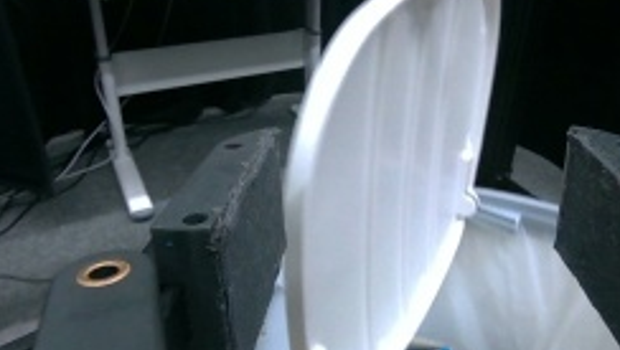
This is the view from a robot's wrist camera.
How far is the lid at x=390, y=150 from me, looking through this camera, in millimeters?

180 mm.

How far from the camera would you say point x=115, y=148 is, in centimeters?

198.7 cm.

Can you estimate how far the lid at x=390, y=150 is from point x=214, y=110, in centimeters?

226.8 cm.

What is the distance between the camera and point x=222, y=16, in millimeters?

2142 mm.

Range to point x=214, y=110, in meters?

2.395 m.

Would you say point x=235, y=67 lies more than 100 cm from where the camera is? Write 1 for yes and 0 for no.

1

